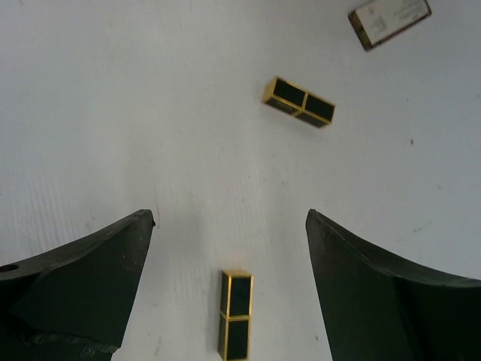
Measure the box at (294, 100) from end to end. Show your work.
Actual size ≈ 7.6 cm
Edges: (266, 87), (332, 118)
Size in the image = √((332 − 266)² + (118 − 87)²) = 73 px
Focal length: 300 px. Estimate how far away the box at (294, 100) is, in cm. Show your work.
Distance from the camera = focal length × actual size / size in the image = 300 × 7.6 / 73 = 31.2 cm
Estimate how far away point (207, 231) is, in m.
0.27
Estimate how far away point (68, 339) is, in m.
0.08
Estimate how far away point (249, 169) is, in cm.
29.2
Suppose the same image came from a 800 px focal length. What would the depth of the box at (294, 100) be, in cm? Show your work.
Distance from the camera = focal length × actual size / size in the image = 800 × 7.6 / 73 = 83.3 cm
